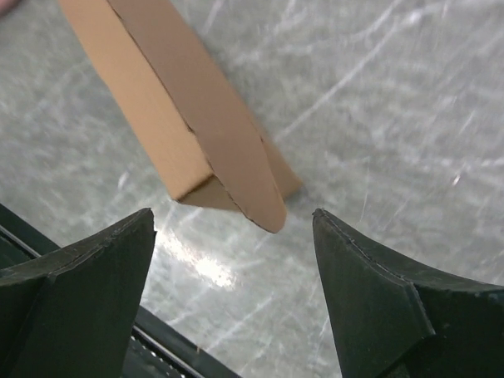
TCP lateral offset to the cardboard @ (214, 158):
1.3cm to the left
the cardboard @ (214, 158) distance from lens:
19.6cm
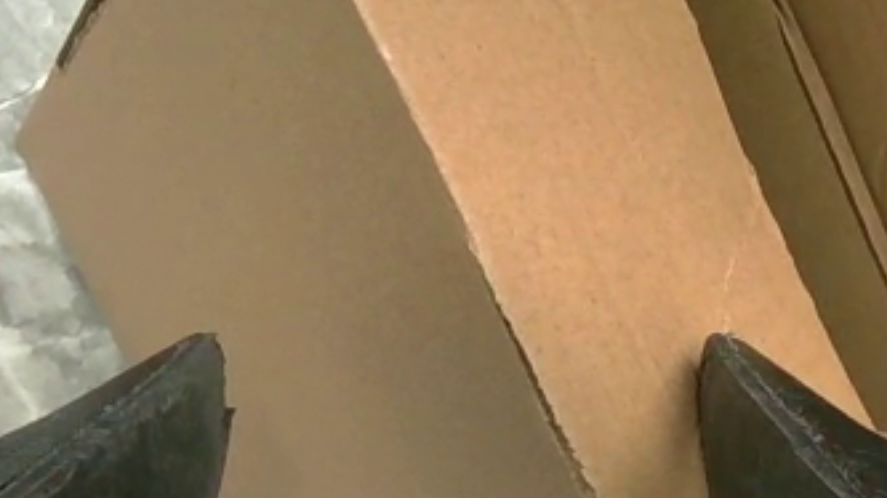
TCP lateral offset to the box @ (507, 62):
0.7cm to the right
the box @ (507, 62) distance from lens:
13.4cm
